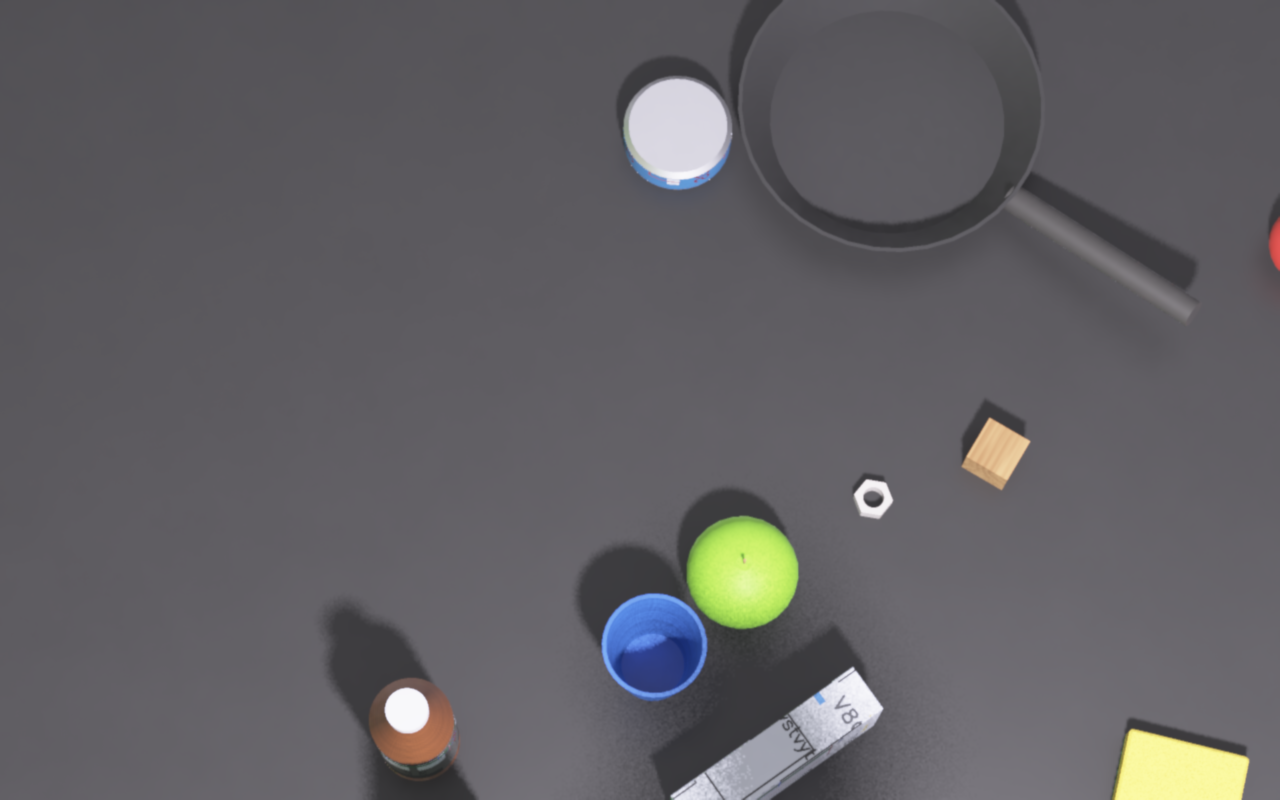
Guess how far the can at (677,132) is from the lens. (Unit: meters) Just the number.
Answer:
2.53
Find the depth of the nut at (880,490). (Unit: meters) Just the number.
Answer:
2.48
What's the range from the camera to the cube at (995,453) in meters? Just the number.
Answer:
2.47
